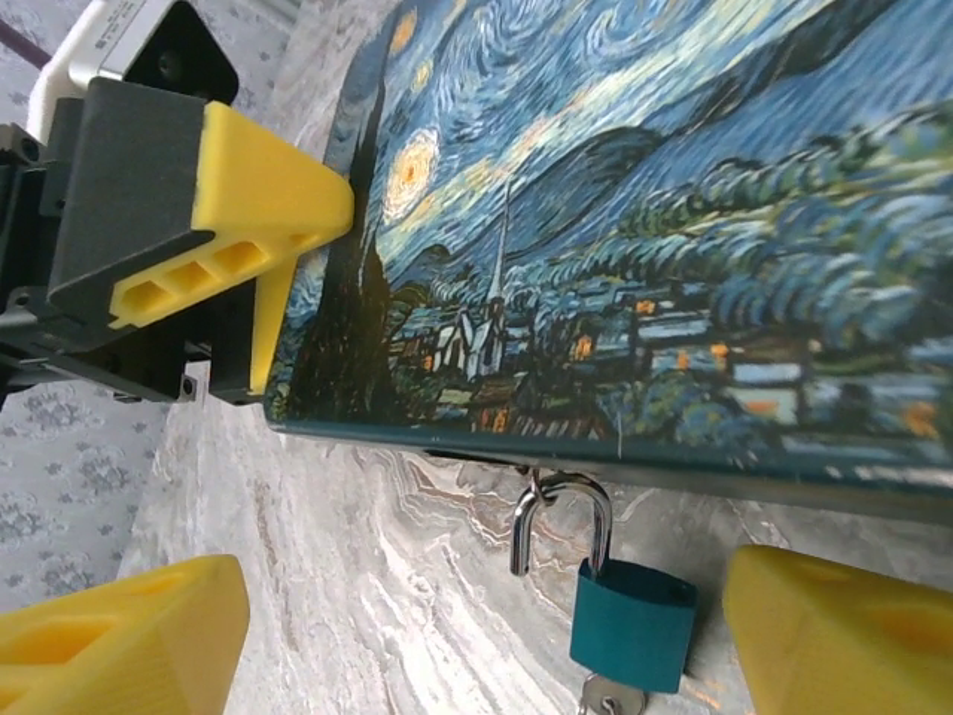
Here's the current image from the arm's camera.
1. how far is the box at column 670, row 224 off the gripper centerline, left or right? (in inches)
0.9 in to the right
2. how far is the padlock at column 635, row 626 off the gripper centerline, left or right? (in inches)
1.2 in to the right
3. Up or down relative to the camera picture to get the arm pointing at the box at column 670, row 224?
up
4. Along the approach direction, how far is the padlock at column 635, row 626 past the fingertips? (in inches)
0.5 in
